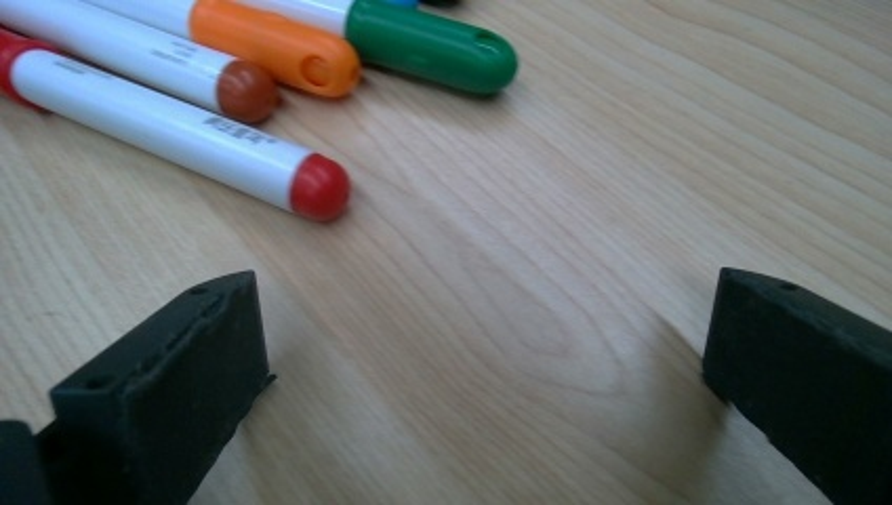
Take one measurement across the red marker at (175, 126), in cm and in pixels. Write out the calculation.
Actual size ≈ 1.4 cm
Edge pixels: (164, 158), (185, 103)
Size in the image = √((185 - 164)² + (158 - 103)²) = 59 px
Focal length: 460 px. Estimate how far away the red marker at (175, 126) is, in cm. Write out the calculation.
Depth = focal length · actual size / size in the image = 460 · 1.4 / 59 = 10.9 cm
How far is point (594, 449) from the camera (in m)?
0.089
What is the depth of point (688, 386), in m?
0.095
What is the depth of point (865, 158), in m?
0.122
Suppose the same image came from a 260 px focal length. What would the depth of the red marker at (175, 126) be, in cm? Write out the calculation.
Depth = focal length · actual size / size in the image = 260 · 1.4 / 59 = 6.2 cm
